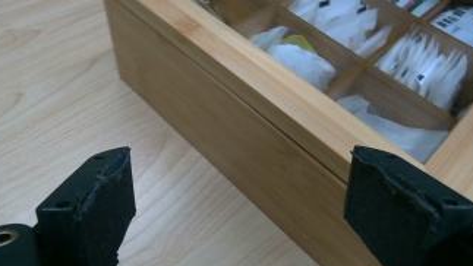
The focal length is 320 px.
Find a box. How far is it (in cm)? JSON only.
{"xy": [277, 135], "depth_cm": 15.3}
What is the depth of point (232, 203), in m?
0.21
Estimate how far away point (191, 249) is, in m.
0.19
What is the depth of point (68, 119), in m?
0.23
